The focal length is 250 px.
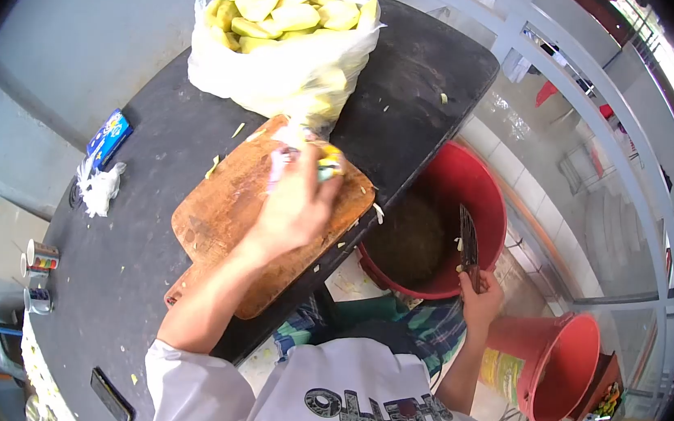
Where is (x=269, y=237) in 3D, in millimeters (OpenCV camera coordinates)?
(-70, 28, 251)

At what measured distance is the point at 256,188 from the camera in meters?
0.381

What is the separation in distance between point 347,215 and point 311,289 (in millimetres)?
128

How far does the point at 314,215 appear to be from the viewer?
0.865 feet

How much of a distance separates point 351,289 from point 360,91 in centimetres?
82.3

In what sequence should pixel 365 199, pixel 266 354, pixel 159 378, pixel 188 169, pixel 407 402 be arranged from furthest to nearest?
1. pixel 266 354
2. pixel 188 169
3. pixel 365 199
4. pixel 407 402
5. pixel 159 378

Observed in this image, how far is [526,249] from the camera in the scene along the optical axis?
99.5 centimetres

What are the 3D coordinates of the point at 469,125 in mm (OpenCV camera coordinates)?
(714, -460, 1152)

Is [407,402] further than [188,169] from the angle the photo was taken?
No

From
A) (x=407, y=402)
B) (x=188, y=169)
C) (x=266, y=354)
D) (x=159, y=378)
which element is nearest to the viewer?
(x=159, y=378)

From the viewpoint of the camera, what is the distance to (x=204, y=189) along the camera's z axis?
0.385 metres

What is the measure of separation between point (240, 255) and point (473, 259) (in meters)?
0.399

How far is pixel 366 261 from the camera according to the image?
58.0 cm

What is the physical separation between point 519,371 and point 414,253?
0.652m

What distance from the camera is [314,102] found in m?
0.384

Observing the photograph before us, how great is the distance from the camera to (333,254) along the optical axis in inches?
14.91

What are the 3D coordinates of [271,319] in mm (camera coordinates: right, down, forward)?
(-104, 173, 359)

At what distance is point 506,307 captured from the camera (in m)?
1.051

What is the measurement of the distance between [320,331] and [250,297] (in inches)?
10.98

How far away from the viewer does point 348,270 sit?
1.071m

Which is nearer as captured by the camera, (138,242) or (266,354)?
(138,242)

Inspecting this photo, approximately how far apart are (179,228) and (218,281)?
7.19 inches
